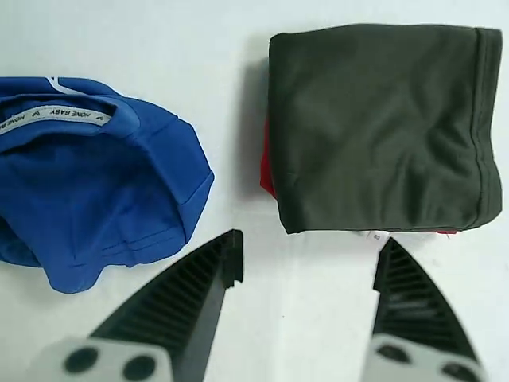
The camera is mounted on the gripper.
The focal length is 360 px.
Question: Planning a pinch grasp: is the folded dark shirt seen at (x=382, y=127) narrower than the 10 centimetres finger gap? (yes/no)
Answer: no

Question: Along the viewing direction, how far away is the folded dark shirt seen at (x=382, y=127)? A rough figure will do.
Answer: 26 centimetres

